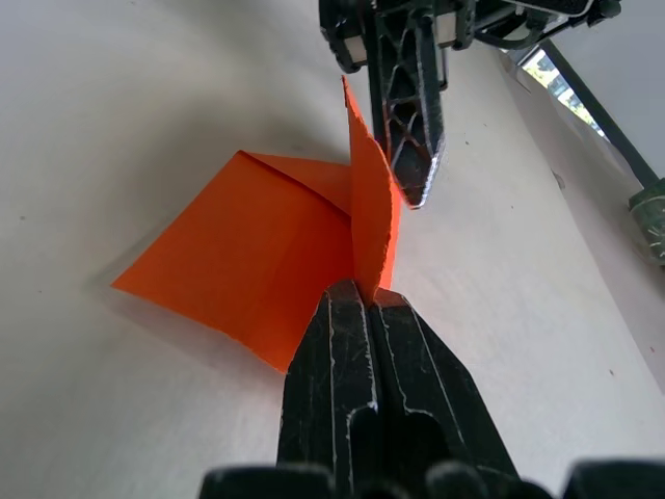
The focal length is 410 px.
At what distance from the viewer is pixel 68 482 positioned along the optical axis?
7.7 centimetres

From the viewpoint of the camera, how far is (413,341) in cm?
7.0

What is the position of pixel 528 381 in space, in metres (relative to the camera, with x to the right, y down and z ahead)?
(0.086, 0.059, 0.178)

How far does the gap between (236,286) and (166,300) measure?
20 millimetres

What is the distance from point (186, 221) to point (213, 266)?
0.054ft

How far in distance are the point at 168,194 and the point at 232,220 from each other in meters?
0.021

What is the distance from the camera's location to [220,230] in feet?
0.417

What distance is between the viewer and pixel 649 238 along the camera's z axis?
42.3 cm

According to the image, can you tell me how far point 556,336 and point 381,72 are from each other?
6.39 inches

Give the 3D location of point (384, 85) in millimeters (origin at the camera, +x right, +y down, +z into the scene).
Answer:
(19, -61, 153)

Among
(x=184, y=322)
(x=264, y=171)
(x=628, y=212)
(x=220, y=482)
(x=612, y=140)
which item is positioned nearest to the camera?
(x=220, y=482)

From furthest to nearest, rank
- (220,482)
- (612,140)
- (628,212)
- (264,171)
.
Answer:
(612,140) → (628,212) → (264,171) → (220,482)

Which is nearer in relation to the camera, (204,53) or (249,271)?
(249,271)

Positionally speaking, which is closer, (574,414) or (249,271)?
(249,271)

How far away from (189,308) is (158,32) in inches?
4.79

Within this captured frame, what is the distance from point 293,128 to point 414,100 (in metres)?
0.055

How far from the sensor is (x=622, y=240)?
0.393 m

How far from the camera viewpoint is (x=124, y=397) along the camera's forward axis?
0.091 metres

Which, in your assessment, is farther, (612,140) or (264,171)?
(612,140)

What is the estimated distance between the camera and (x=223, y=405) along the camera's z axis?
0.101 meters

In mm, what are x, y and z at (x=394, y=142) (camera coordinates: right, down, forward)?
(23, -40, 155)

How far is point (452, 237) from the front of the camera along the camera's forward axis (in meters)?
0.207

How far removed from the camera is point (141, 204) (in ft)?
0.385
